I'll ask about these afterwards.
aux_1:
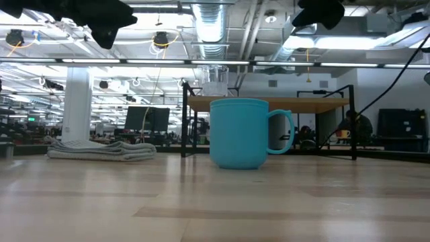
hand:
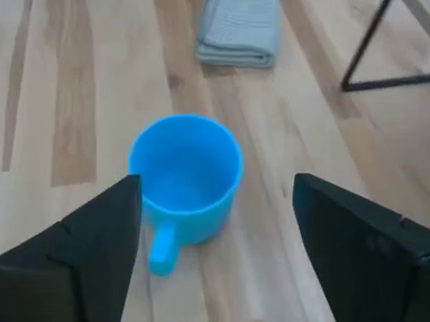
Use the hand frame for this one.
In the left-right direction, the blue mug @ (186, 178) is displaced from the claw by 0.007 m to the left.
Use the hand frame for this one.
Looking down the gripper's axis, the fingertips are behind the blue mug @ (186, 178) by 0.215 m.
